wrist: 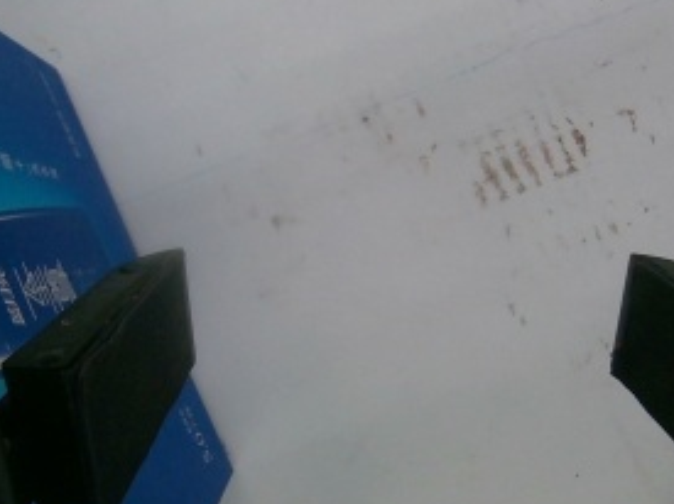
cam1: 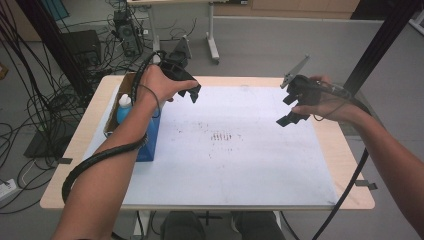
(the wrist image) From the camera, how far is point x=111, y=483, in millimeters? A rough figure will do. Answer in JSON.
{"estimate_mm": 72}
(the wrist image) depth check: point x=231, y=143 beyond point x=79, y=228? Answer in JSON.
{"estimate": true}
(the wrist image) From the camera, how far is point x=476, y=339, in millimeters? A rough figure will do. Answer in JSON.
{"estimate_mm": 308}
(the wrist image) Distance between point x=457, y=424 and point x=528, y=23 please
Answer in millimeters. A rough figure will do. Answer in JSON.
{"estimate_mm": 236}
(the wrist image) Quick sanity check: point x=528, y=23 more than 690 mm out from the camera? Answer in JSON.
{"estimate": false}
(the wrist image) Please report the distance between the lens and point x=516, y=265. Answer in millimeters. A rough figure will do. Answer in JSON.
{"estimate_mm": 306}
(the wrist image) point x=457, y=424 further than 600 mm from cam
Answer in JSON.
{"estimate": false}
